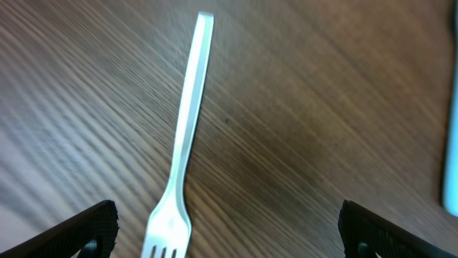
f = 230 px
State the distance between the gripper fingertips and the white plastic utensil at 167,236.

About 7 cm straight-line.

